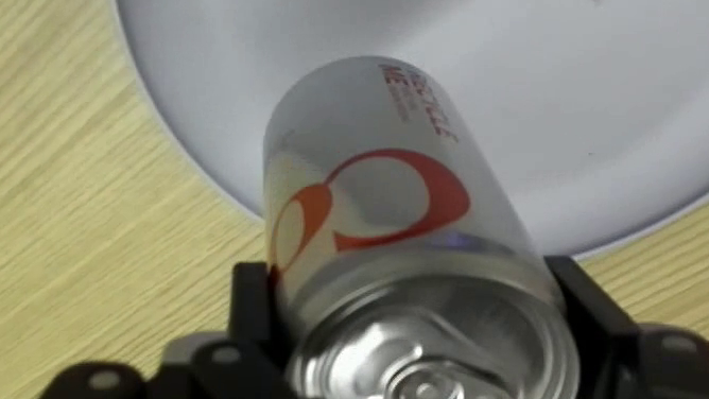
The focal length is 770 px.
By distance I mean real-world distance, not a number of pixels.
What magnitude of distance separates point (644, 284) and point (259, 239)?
0.181 metres

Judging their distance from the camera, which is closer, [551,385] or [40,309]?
[551,385]

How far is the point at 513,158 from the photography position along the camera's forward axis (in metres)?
0.332

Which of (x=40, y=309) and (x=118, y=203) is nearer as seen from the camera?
(x=118, y=203)

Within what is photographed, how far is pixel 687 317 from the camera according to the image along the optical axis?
393 mm

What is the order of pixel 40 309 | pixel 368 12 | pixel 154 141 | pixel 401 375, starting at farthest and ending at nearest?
pixel 40 309 → pixel 154 141 → pixel 368 12 → pixel 401 375

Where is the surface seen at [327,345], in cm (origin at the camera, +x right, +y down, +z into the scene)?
(-0.5, 2.6, 13.7)

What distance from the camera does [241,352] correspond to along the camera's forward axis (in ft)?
0.393

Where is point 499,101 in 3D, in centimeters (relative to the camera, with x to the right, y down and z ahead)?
(5.6, -3.9, 31.7)

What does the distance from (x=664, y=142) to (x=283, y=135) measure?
7.56 inches

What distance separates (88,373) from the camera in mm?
113

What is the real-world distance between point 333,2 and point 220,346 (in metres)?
0.194

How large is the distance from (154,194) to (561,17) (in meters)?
0.182

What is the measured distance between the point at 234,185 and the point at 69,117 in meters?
0.075

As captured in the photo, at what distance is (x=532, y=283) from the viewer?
5.53 inches

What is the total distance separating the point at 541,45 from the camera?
305mm

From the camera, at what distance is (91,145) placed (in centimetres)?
32.4

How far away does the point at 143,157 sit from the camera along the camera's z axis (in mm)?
328

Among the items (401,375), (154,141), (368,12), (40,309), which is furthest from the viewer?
(40,309)

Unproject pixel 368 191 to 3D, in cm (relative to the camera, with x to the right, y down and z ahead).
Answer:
(0.3, -0.2, 15.8)

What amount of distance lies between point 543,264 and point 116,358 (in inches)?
11.94

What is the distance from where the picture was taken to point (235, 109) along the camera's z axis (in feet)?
1.014

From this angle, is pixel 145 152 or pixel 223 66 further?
pixel 145 152
